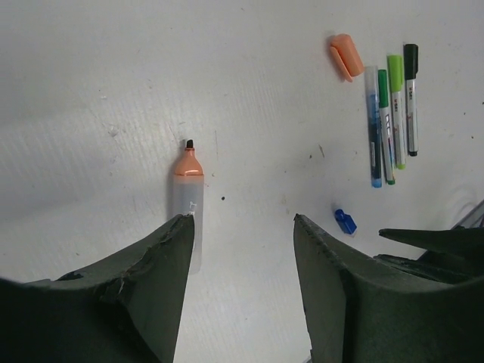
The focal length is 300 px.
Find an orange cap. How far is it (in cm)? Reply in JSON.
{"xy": [345, 54], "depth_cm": 28.1}
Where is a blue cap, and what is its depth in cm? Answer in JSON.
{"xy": [345, 221], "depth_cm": 32.7}
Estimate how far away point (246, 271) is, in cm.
27.5
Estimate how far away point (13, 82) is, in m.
0.163
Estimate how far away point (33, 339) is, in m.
0.044
